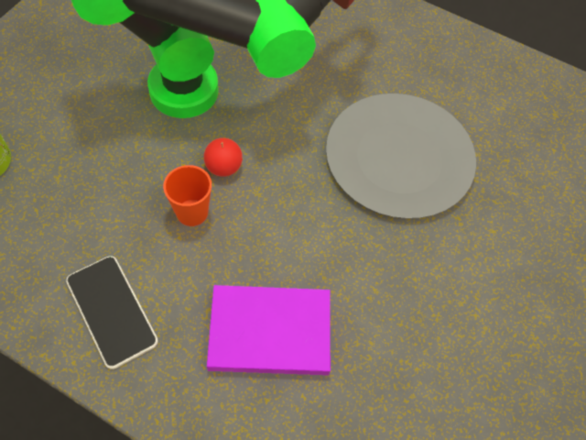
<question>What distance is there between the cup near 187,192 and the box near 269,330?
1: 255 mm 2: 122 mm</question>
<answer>1</answer>
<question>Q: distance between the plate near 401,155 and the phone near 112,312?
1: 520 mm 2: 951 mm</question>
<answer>1</answer>
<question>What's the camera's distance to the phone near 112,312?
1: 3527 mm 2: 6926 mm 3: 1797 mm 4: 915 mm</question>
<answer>4</answer>
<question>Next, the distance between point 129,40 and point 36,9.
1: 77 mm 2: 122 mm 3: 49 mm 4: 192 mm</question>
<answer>4</answer>
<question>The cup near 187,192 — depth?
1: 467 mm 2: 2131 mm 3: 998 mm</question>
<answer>3</answer>
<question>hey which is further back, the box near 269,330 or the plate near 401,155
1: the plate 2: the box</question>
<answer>1</answer>
